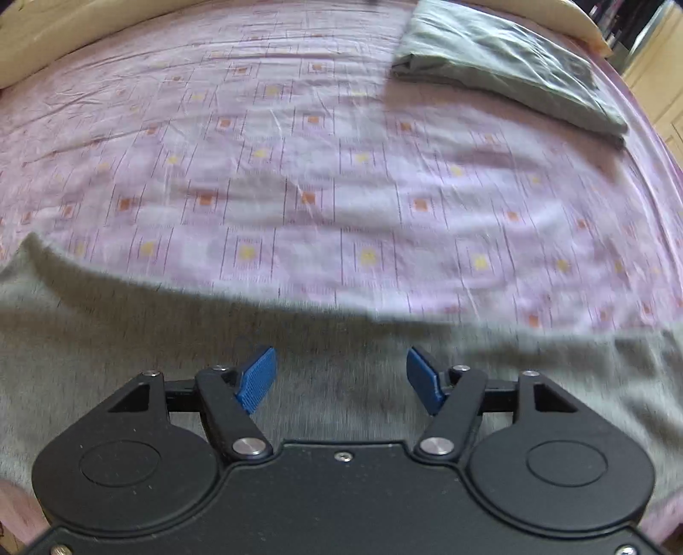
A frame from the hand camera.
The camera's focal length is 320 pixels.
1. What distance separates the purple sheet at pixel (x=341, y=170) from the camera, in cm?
roughly 23.1 centimetres
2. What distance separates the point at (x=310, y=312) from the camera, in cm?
roughly 18.9 centimetres
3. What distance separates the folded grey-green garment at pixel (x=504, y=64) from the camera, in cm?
roughly 26.5 centimetres
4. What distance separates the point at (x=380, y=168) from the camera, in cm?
roughly 23.4 centimetres
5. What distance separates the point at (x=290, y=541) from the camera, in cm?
roughly 3.8 centimetres
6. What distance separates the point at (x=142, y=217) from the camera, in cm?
roughly 21.4 centimetres
